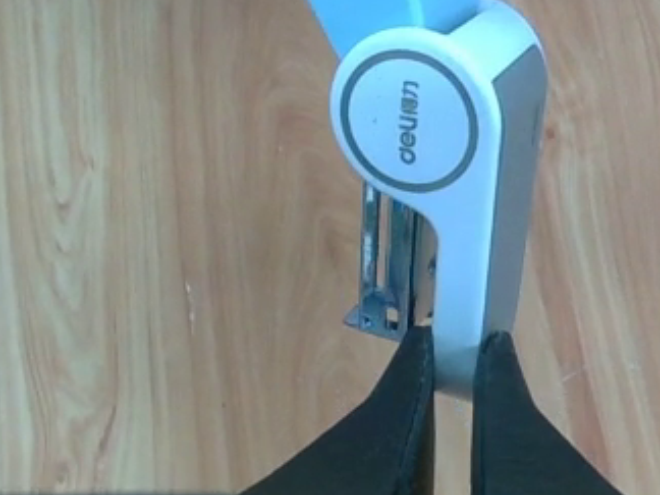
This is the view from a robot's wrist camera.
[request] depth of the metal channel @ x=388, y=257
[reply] 0.139 m
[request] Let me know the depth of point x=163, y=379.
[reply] 0.308 m
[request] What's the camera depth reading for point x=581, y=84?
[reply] 0.397 m
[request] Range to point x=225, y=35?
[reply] 0.353 m
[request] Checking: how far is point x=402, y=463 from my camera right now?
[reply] 0.091 m
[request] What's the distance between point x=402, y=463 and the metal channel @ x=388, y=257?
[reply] 0.053 m
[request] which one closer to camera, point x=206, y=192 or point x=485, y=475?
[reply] point x=485, y=475
